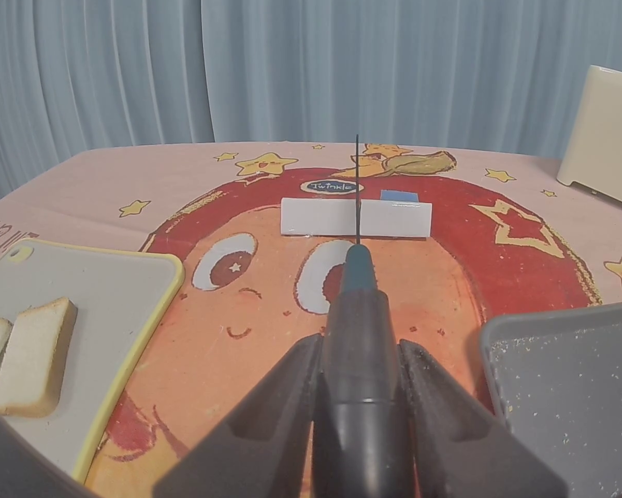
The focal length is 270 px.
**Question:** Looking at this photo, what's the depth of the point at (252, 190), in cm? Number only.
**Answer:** 28.2

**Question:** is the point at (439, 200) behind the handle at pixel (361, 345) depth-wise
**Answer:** yes

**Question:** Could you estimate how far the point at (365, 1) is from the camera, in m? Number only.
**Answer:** 0.575

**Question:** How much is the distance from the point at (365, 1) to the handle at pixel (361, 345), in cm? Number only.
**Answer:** 90.8

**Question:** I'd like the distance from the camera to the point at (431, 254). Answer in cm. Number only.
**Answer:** 18.0

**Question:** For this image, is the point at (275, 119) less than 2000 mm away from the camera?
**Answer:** yes

